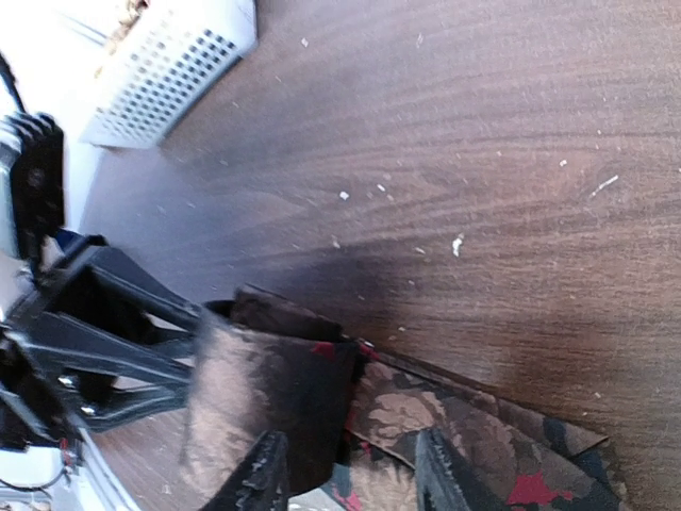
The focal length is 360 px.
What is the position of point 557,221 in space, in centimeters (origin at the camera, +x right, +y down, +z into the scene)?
(7.8, -1.2, 11.8)

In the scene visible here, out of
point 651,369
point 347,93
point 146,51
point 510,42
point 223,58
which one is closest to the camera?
point 651,369

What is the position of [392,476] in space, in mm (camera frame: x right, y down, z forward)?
(18, 88, 123)

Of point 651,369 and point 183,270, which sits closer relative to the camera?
point 651,369

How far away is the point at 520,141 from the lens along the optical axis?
0.133m

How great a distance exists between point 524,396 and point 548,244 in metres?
0.056

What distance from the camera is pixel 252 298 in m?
0.123

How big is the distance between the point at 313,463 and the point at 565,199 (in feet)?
0.444

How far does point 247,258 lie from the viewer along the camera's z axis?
0.216m

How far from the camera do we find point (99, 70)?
0.280 meters

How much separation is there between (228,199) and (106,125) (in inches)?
7.49

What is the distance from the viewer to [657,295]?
90 mm

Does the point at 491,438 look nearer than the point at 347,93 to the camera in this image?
Yes

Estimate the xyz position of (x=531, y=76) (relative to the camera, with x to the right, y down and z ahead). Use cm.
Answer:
(8.4, -8.0, 13.5)

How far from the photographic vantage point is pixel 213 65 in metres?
0.292

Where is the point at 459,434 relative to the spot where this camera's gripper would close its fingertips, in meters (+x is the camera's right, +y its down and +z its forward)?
(0.036, 0.006, 0.014)

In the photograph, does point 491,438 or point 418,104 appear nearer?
point 491,438

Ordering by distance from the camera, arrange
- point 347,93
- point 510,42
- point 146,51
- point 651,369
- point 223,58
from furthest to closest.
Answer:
point 223,58 → point 146,51 → point 347,93 → point 510,42 → point 651,369

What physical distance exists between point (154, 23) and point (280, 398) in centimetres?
28.2

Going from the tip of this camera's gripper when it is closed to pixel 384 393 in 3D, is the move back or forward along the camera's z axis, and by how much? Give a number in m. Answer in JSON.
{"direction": "forward", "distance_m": 0.043}

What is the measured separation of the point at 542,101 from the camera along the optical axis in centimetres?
13.1

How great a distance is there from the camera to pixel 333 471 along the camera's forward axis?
138 millimetres

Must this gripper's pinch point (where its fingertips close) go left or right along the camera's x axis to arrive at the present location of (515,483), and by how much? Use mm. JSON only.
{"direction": "right", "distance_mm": 50}

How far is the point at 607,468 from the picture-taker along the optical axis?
0.083 metres

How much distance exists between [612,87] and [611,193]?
0.162 ft

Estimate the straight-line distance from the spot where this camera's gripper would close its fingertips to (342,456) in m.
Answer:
0.055

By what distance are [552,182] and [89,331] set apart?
0.632 ft
